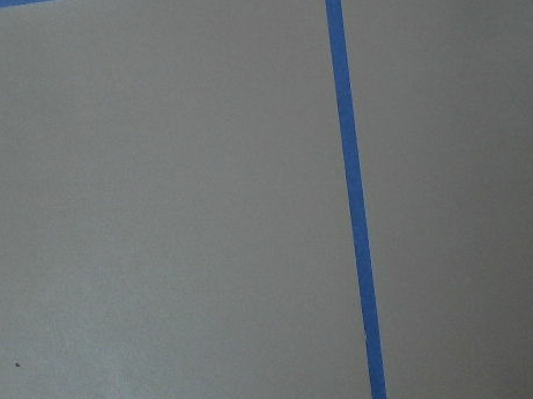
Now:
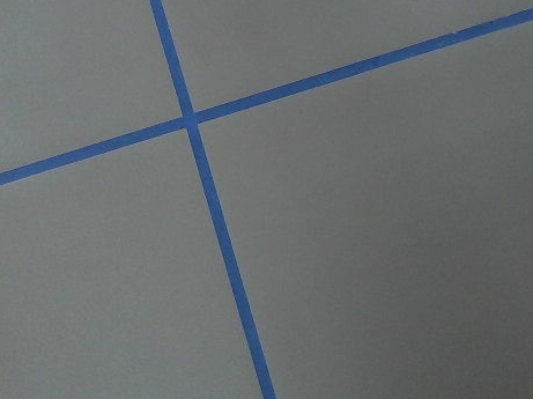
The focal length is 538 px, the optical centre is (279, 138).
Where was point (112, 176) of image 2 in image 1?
[217, 9]
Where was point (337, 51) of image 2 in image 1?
out of view
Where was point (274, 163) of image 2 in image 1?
[427, 28]
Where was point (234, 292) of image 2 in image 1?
[347, 177]
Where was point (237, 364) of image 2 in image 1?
[336, 261]
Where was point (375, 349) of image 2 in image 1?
[503, 271]
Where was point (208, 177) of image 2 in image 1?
[339, 32]
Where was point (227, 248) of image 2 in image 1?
[347, 123]
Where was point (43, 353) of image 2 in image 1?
[106, 209]
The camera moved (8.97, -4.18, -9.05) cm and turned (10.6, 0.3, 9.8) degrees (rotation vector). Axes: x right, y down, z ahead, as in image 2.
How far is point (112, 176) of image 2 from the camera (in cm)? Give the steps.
Same point in image 1: (217, 9)
Lens distortion: small
With the camera's turn undone = (217, 9) rotated by (-10.6, -0.3, -9.8) degrees = (204, 123)
Parallax in x = 204 - 112 = 92 px
Pixels from centre = 204 - 279 = -75 px
Depth = (focal length * move right - pixels from centre * move ahead) / parallax = (538 * 8.97 - (-75) * (-9.05)) / 92 = (4825.86 - 678.75) / 92 = 4147.11 / 92 = 45.1 cm
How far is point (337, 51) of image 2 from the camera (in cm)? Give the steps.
Same point in image 1: out of view, so can't triangulate
Estimated depth ≈ 45.2 cm
